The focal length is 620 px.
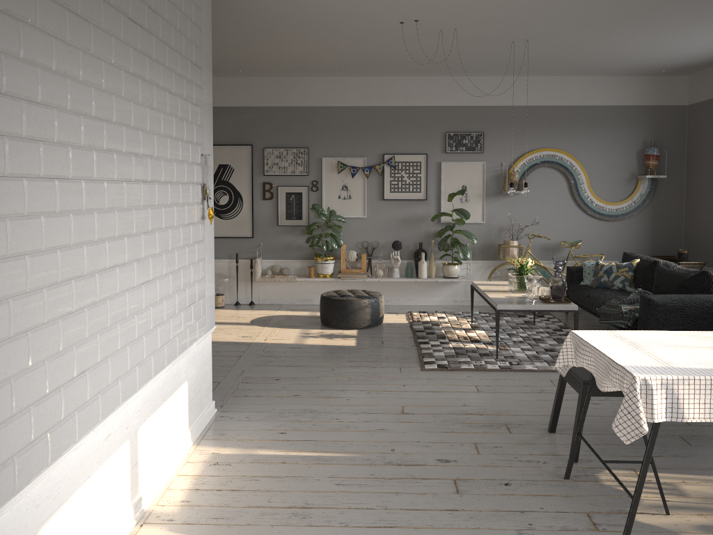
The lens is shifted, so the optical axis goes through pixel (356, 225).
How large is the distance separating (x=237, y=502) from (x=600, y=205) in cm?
648

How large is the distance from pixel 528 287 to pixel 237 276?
401 cm

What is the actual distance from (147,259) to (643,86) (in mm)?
7146

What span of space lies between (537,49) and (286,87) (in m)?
3.25

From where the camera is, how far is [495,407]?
4309 millimetres

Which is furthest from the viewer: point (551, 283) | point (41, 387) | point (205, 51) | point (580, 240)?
point (580, 240)

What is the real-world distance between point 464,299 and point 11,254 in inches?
270

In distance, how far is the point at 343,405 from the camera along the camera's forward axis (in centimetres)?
436

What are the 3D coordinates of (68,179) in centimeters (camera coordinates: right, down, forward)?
(-102, -16, 219)

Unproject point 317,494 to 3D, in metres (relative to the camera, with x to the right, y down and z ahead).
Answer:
(-0.19, 1.34, 3.08)

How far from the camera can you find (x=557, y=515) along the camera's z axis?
2.88 meters

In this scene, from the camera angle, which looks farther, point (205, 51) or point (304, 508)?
point (205, 51)

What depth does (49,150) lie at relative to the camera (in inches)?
80.6

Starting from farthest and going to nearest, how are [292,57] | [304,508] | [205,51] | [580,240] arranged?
[580,240] → [292,57] → [205,51] → [304,508]

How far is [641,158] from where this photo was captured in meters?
8.01

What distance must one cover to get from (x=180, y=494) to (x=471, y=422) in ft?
6.21

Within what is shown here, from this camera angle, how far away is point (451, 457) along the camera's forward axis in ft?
11.5

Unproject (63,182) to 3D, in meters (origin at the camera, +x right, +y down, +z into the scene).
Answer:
(-1.02, -0.15, 2.14)

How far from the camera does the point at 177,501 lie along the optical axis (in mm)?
3004

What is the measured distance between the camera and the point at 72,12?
2.21 metres

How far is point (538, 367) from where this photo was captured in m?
5.23

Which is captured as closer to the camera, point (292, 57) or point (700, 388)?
point (700, 388)

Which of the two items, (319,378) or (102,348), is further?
(319,378)
